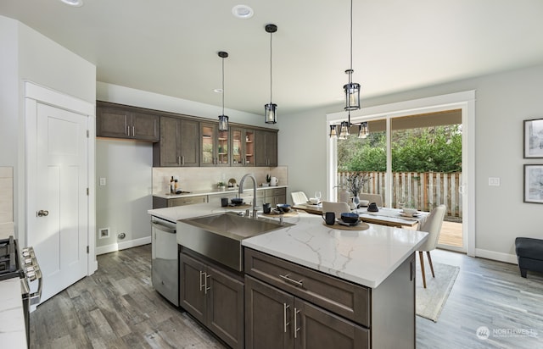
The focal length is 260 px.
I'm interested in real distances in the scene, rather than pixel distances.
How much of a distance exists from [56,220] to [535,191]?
5.87m

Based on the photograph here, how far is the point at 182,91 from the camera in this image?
4465mm

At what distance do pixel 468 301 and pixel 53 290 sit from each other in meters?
4.31

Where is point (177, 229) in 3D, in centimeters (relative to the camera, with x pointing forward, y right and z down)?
(226, -82, 48)

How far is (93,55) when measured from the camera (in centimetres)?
299

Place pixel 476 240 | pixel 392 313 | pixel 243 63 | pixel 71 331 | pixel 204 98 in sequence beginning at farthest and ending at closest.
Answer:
1. pixel 204 98
2. pixel 476 240
3. pixel 243 63
4. pixel 71 331
5. pixel 392 313

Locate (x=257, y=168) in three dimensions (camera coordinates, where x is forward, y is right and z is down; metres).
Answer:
(6.29, -0.34, -0.14)

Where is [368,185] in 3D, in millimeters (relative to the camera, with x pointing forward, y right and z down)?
(5074, 1922, 210)

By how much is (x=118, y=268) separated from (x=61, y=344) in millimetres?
1508

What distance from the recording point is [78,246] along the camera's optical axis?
3.07 metres

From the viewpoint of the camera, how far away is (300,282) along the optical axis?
4.42ft

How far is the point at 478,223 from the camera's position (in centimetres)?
381

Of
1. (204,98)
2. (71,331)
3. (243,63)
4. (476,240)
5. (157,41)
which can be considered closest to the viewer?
(71,331)

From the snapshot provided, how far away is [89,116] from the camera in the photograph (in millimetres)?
3213

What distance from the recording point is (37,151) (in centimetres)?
258

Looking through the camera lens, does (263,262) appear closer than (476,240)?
Yes

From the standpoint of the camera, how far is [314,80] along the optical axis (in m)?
3.85

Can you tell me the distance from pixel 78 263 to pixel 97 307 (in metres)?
0.88

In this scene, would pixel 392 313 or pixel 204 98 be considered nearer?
pixel 392 313

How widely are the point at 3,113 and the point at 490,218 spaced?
5.84 metres

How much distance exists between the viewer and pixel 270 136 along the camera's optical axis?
6.27 metres

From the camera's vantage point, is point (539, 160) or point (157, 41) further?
point (539, 160)

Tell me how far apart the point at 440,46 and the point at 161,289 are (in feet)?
12.8
